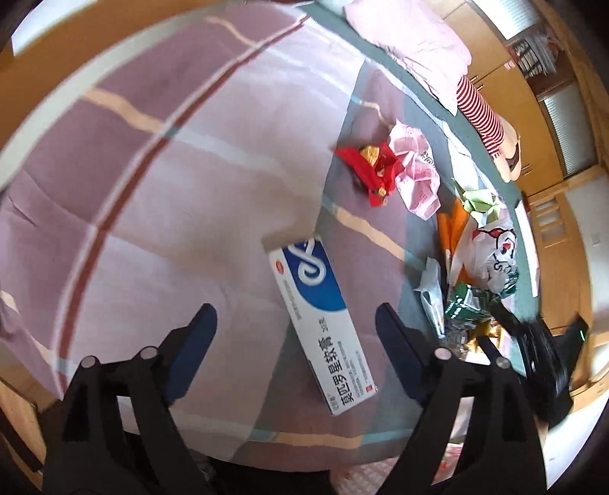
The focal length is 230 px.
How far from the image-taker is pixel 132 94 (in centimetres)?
13.9

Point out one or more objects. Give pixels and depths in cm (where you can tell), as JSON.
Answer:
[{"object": "pink bag", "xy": [417, 168], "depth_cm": 22.9}, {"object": "striped bed sheet", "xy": [171, 183], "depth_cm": 15.1}, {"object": "striped doll", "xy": [482, 110]}, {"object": "pink pillow", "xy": [415, 42]}, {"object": "red wrapper", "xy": [371, 168], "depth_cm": 21.1}]

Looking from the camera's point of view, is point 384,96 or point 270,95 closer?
point 270,95

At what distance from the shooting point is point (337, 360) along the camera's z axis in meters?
0.17

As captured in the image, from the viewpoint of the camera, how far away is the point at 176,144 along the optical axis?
159 mm

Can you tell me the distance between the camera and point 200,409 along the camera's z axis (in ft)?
0.40

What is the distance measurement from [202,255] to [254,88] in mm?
187

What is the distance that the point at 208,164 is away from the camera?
0.550 ft

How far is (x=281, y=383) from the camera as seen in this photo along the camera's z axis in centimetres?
15.0

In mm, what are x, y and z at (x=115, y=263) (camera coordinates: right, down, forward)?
(-118, 12, 121)

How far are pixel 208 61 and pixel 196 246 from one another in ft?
0.70

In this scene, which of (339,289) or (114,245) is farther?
(339,289)

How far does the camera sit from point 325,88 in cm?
26.3

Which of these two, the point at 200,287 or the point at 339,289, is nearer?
the point at 200,287

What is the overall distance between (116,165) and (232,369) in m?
0.17

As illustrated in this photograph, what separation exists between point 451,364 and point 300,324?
0.12m

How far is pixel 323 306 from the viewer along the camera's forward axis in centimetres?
17.6

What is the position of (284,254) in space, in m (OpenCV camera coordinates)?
(-0.008, 0.008, 0.177)
